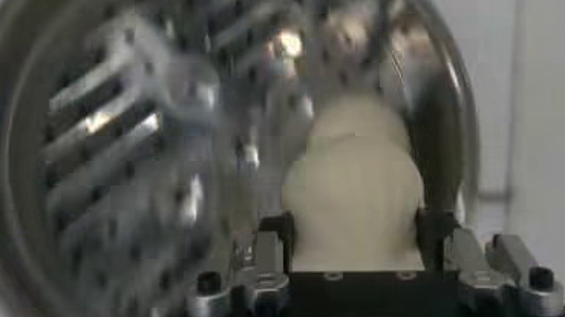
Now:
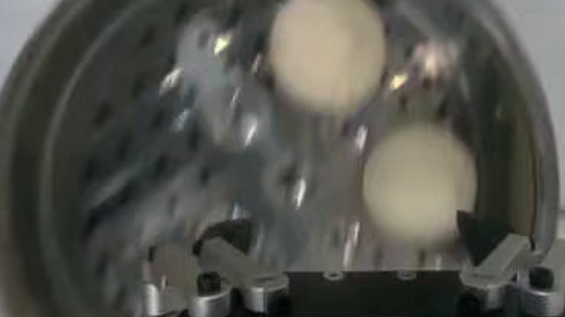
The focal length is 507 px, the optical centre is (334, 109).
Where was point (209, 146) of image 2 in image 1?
[166, 118]
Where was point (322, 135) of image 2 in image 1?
[269, 109]
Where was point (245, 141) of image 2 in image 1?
[201, 115]
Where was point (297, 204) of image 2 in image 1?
[248, 170]
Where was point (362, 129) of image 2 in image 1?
[307, 101]
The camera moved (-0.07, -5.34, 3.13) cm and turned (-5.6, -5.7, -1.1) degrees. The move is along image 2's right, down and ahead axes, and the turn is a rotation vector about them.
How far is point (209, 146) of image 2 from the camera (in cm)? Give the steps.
Match in image 1: (166, 118)
Lens distortion: small
Without the rotation = (166, 118) rotated by (5.6, 5.7, 1.1) degrees = (220, 66)
Shift in y = 66 - 146 = -80 px
Pixels from centre = 66 - 109 = -43 px
Depth = (focal length · move down - pixels from centre · move ahead) / shift = (507 · (-5.34) - (-43) · 3.13) / (-80) = (-2707.38 - (-134.59)) / (-80) = -2572.79 / (-80) = 32.2 cm
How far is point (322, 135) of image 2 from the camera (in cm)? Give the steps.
Match in image 1: (269, 109)
Lens distortion: small
Without the rotation = (269, 109) rotated by (5.6, 5.7, 1.1) degrees = (320, 59)
Shift in y = 59 - 135 = -76 px
Pixels from centre = 59 - 109 = -50 px
Depth = (focal length · move down - pixels from centre · move ahead) / shift = (507 · (-5.34) - (-50) · 3.13) / (-76) = (-2707.38 - (-156.5)) / (-76) = -2550.88 / (-76) = 33.6 cm
